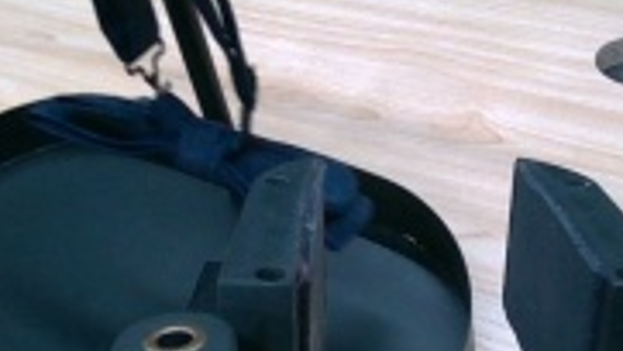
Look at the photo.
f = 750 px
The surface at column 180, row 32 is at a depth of 30 cm.
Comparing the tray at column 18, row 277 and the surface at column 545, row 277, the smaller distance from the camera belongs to the surface at column 545, row 277.
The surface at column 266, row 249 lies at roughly 8 cm from the camera.
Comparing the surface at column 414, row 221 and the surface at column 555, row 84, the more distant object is the surface at column 555, row 84.
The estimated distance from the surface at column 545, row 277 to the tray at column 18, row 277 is 31 cm.
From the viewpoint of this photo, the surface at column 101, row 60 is 50 cm away.
